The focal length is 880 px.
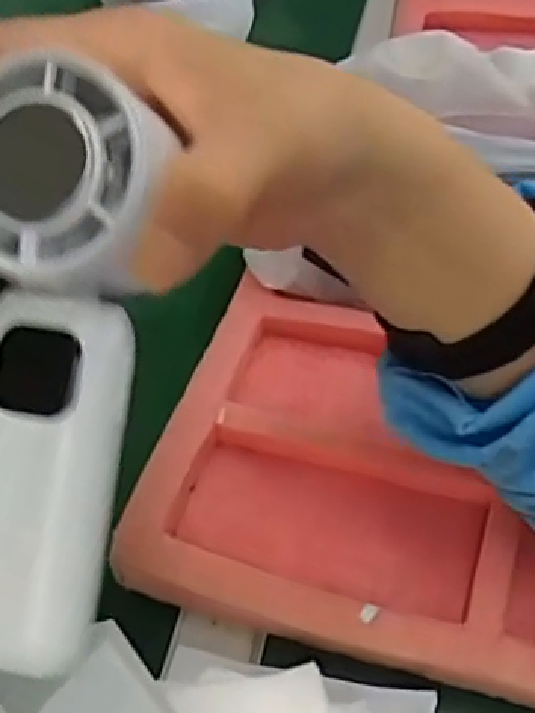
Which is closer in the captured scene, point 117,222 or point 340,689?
point 117,222

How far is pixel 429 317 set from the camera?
322mm

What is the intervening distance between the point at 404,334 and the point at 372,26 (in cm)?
80.7

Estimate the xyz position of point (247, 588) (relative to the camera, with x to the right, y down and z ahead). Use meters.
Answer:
(-0.009, 0.102, 0.379)

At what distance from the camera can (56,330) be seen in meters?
0.223

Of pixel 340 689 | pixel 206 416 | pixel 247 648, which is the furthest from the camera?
pixel 206 416

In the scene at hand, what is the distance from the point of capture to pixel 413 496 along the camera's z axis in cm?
42.1

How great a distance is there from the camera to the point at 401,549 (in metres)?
0.399

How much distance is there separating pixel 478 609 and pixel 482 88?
0.342 m

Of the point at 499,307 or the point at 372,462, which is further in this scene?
the point at 372,462

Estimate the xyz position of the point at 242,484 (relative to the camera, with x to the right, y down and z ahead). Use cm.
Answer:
(-1.2, 6.3, 43.2)

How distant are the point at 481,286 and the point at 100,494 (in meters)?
0.161

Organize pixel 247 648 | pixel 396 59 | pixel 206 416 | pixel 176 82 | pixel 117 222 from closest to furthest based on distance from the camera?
pixel 117 222
pixel 176 82
pixel 247 648
pixel 206 416
pixel 396 59

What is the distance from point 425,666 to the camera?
362 mm

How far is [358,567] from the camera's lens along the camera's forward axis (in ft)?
1.297

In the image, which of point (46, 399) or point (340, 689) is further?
point (340, 689)

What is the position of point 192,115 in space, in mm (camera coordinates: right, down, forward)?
(-20, -64, 238)

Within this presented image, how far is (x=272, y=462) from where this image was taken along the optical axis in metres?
0.439

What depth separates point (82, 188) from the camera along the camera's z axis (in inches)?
8.17

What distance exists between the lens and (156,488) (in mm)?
412

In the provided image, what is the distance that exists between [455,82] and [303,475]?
28.5 centimetres
